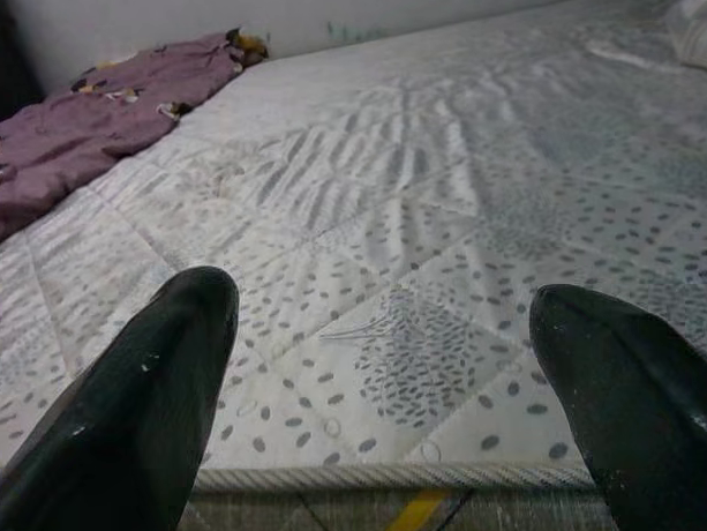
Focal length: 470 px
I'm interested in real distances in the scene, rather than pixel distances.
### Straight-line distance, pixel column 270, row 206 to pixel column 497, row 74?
19.4 inches

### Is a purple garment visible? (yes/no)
Yes

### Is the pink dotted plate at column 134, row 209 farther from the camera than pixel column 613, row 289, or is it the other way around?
Pink dotted plate not found

